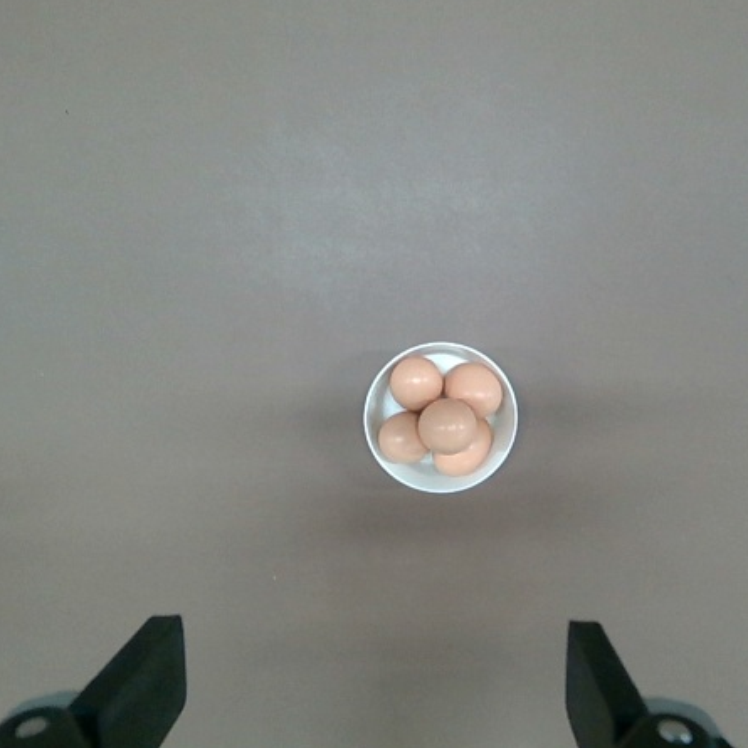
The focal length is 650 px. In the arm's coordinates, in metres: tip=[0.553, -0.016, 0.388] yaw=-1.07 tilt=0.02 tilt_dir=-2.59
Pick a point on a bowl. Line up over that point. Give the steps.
Bowl: pixel (439, 416)
Going straight down, the gripper lands at: (406, 414)
Gap right in the image ≈ 0.025 m
Gap up in the image ≈ 0.002 m
Image right, in the arm's axes = (cos(yaw), sin(yaw)) = (cos(-1.07), sin(-1.07)) = (0.480, -0.877)
Image up, in the arm's axes = (-sin(yaw), cos(yaw)) = (0.877, 0.480)
Move = gap right · image right + gap up · image up = 0.025 · (0.480, -0.877) + 0.002 · (0.877, 0.480) = (0.014, -0.021) m
Target = tip + move = (0.553, -0.016) + (0.014, -0.021) = (0.567, -0.037) m
Length of the move = √(0.014² + (-0.021)²) = 0.025 m
Lined up to begin with (within 0.02 m)? 0.025 ≥ 0.02, so no
